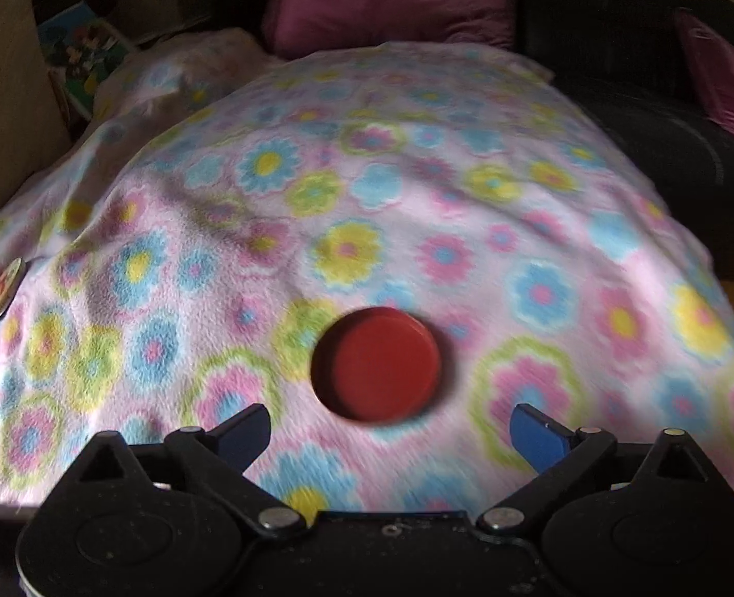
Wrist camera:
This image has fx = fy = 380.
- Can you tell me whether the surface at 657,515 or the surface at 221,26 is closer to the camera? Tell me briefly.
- the surface at 657,515
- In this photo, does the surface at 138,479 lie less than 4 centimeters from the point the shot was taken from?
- no
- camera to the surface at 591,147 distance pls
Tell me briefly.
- Close to 39.4 centimeters.
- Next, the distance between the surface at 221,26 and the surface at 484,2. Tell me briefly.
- Close to 70.5 centimeters.
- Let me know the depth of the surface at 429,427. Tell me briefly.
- Roughly 20.2 centimeters from the viewpoint.
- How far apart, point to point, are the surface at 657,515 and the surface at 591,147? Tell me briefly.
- It's about 47.7 centimeters.
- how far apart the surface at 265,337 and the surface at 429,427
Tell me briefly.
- Somewhere around 12.0 centimeters.
